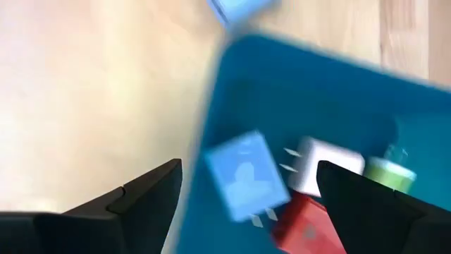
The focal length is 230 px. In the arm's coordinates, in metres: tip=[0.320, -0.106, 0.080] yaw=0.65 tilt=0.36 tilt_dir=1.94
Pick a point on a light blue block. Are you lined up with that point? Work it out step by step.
Light blue block: pixel (251, 187)
Spot straight below the gripper: (233, 155)
Error right in the image: about 0.012 m
Error up in the image: about -0.023 m
Image right, in the arm's axes = (cos(yaw), sin(yaw)) = (cos(0.65), sin(0.65)) = (0.796, 0.605)
Image up, in the arm's axes = (-sin(yaw), cos(yaw)) = (-0.605, 0.796)
Move = error right * image right + error up * image up = 0.012 * (0.796, 0.605) + (-0.023) * (-0.605, 0.796) = (0.023, -0.011) m
Target = tip + move = (0.320, -0.106) + (0.023, -0.011) = (0.343, -0.117) m
Distance to move = sqrt(0.023^2 + (-0.011)^2) = 0.025 m
Lined up (within 0.02 m)? 0.025 >= 0.02, so no
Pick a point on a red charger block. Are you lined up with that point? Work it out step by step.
Red charger block: pixel (304, 233)
Spot straight below the gripper: (233, 155)
Error right in the image: about 0.056 m
Error up in the image: about -0.063 m
Image right, in the arm's axes = (cos(yaw), sin(yaw)) = (cos(0.65), sin(0.65)) = (0.796, 0.605)
Image up, in the arm's axes = (-sin(yaw), cos(yaw)) = (-0.605, 0.796)
Move = error right * image right + error up * image up = 0.056 * (0.796, 0.605) + (-0.063) * (-0.605, 0.796) = (0.083, -0.016) m
Target = tip + move = (0.320, -0.106) + (0.083, -0.016) = (0.403, -0.122) m
Distance to move = sqrt(0.083^2 + (-0.016)^2) = 0.085 m
Lined up (within 0.02 m)? 0.085 >= 0.02, so no
